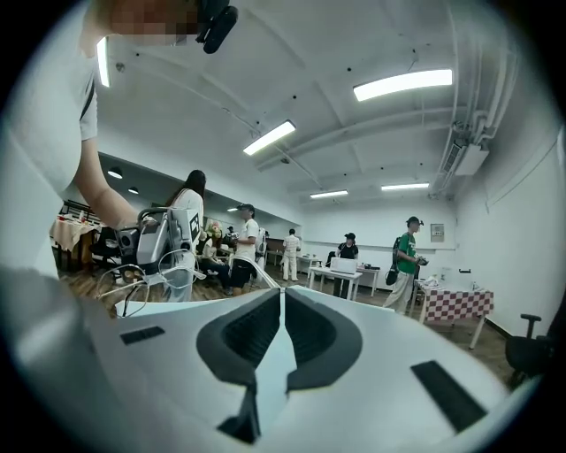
Relative to the camera, pixel column 181, row 139 sits at a depth of 8 feet.
Of pixel column 304, row 111 and pixel column 333, row 246, the one in front from the camera's view is pixel column 304, row 111.
A straight line from pixel column 390, row 147 to pixel column 304, row 111 would be 7 feet long.
The vector from pixel column 181, row 139 to pixel column 355, row 138 has a length of 13 feet.
